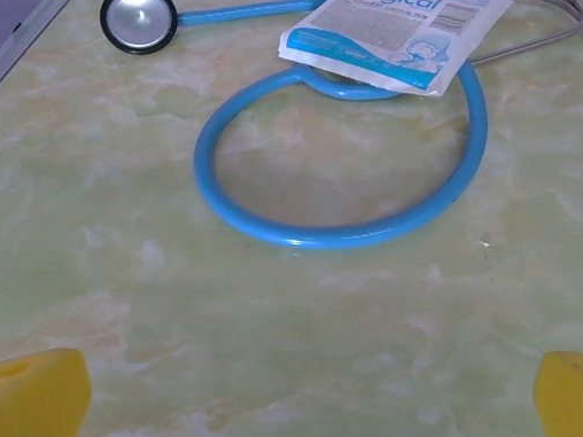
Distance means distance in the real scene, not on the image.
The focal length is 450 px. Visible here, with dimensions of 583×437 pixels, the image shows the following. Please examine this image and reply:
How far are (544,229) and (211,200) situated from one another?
0.142 m

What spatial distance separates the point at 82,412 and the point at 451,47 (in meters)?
0.222

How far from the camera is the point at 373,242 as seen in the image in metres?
0.182

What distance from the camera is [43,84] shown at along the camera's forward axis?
271mm

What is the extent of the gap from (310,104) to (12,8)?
0.299m

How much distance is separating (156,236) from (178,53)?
140mm

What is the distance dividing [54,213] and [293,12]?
0.648ft

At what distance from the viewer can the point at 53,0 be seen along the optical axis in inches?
15.39

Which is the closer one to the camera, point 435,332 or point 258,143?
point 435,332

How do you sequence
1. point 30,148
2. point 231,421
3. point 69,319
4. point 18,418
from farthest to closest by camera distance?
point 30,148, point 69,319, point 231,421, point 18,418

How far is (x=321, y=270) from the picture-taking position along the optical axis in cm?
18.1

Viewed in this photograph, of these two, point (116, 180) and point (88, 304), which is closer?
point (88, 304)

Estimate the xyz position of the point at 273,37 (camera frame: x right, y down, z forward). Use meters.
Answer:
(-0.011, -0.116, 0.284)

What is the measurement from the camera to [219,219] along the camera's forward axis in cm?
20.0

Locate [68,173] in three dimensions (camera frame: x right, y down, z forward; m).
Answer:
(-0.110, -0.022, 0.224)

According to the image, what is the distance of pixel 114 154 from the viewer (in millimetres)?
230

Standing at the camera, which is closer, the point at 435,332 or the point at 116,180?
the point at 435,332

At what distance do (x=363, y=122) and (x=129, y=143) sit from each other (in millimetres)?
121

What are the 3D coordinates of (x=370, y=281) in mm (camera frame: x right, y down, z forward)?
(31, 25, 176)

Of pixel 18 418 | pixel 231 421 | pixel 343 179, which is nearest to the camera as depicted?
pixel 18 418

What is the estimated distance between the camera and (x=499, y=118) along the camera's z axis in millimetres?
226

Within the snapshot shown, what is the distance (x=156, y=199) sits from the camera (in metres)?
0.210

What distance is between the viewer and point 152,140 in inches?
9.20
